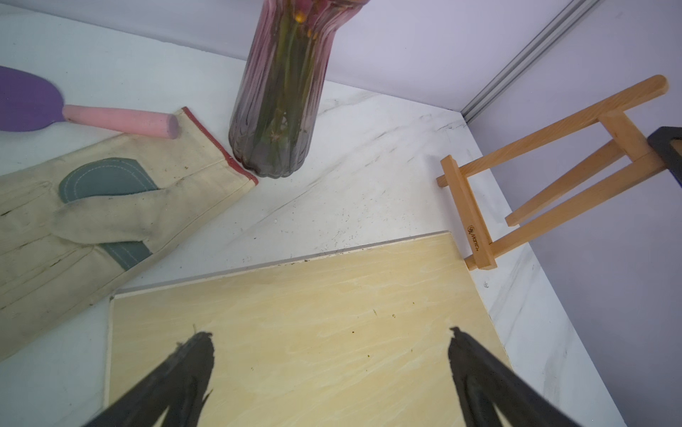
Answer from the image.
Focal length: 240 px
Q: how far left or right do the fingers have to go to be in line with the work glove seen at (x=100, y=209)
In cm, please. Use a full sentence.
A: In the left-right direction, the work glove is displaced from the claw by 21.3 centimeters to the left.
Q: What's the left-right separation from the fingertips to the pale plywood board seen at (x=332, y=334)? In cm, please. Use a full sentence.
A: The left/right gap between the gripper fingers and the pale plywood board measures 0.4 centimeters to the left.
Q: What's the approach distance from the fingertips to the pale plywood board? In cm, please. Use a full sentence.
A: Counting only the direction the gripper points, the pale plywood board is ahead of the jaw tips by 11.9 centimeters.
Q: Tell me how much farther the gripper must advance to line up with the work glove. In cm, please. Use a full sentence.
A: The work glove lies ahead of the gripper tips, along the gripper axis, by 13.1 centimeters.
